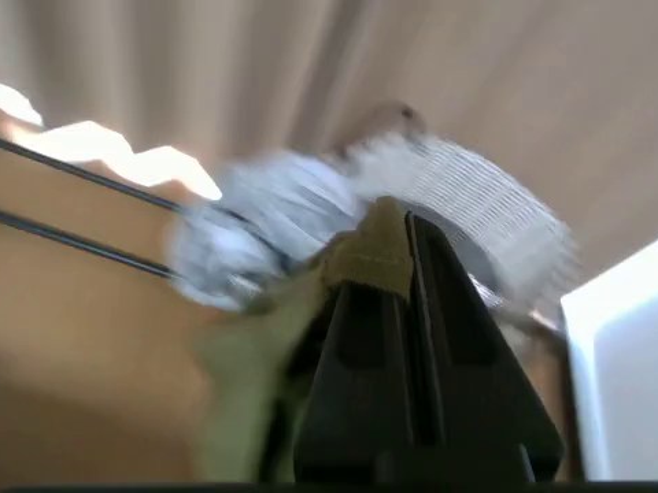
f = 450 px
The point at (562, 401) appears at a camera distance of 104.2 cm.
